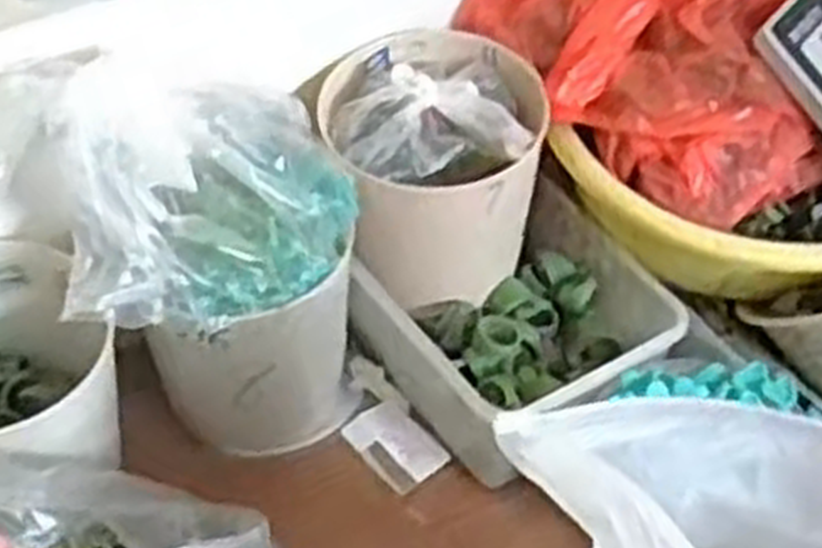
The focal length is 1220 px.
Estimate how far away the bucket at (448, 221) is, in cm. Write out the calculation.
Edges: (427, 28), (427, 307)
Actual span ≈ 14.9 cm
Span in the image = 307 - 28 = 279 px
Depth = focal length × actual span / span in the image = 1220 × 14.9 / 279 = 65.2 cm
